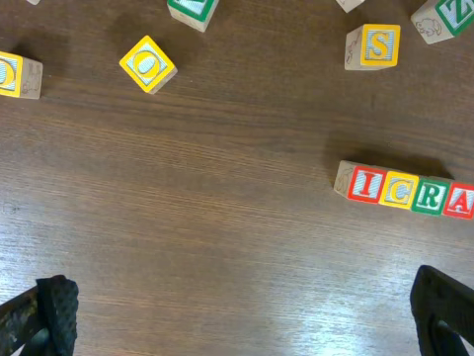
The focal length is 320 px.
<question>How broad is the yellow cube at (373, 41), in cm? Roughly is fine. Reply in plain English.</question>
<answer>The width of the yellow cube at (373, 41) is 4 cm.</answer>
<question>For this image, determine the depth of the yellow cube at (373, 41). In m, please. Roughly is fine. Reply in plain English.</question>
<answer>The camera sees the yellow cube at (373, 41) at a depth of 0.25 m.</answer>
